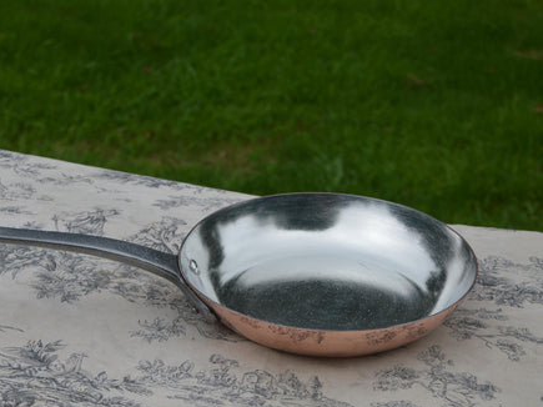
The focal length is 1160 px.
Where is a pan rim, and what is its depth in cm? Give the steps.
Location: (326, 330)
Opposite edges: (179, 255), (478, 270)
Size in the image = √((478 - 179)² + (270 - 255)²) = 299 px
Real size ≈ 22.9 cm
Distance from the camera = focal length × real size / size in the image = 1160 × 22.9 / 299 = 88.8 cm
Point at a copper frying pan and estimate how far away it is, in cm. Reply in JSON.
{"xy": [293, 269], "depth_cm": 97.9}
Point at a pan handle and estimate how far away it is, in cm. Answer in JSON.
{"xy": [60, 244], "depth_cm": 91.2}
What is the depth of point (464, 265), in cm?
93.5
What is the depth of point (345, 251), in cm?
99.8
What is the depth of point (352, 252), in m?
0.994
